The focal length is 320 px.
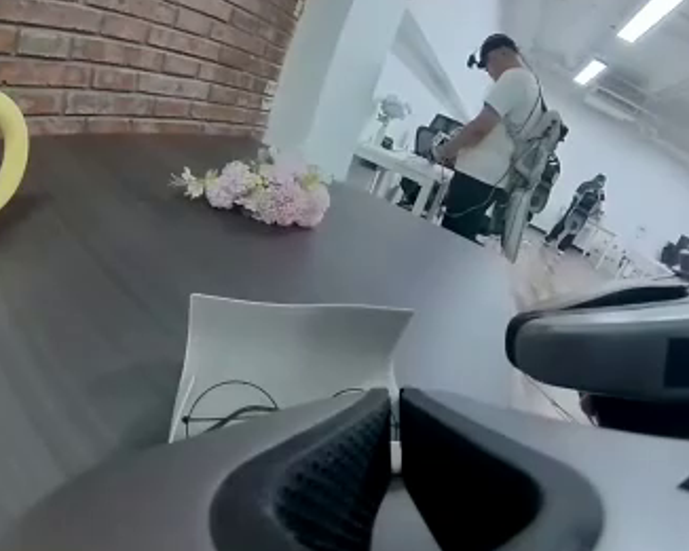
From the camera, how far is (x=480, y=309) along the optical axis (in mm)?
414

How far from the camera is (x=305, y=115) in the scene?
1045 millimetres

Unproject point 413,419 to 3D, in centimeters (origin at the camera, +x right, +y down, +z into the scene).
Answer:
(2.1, 4.7, 9.9)

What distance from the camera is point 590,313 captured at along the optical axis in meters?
0.094

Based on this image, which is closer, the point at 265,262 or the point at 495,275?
the point at 265,262

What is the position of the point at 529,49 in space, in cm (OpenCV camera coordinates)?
(277.5, -345.8, 366.3)

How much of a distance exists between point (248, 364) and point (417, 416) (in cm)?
15.3

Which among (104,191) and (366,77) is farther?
(366,77)

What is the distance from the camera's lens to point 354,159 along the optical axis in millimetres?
1787

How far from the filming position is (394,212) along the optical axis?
690mm

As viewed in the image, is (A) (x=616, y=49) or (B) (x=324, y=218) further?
(A) (x=616, y=49)

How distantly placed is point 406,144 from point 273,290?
2.694 m

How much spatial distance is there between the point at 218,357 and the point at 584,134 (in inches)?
221.15

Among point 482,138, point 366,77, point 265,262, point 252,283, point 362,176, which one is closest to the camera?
point 252,283

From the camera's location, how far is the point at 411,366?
0.280 metres

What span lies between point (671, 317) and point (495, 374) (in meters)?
0.247

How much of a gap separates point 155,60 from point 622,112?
5.800 metres

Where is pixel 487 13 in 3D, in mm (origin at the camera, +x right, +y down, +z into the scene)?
(1357, -2595, 2343)

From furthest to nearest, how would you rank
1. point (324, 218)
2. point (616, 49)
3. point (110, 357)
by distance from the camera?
point (616, 49)
point (324, 218)
point (110, 357)

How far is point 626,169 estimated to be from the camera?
3629 millimetres

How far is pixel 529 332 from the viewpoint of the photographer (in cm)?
10.2

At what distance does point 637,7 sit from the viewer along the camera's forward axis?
66.75 inches

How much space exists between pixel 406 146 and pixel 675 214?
461.9 cm
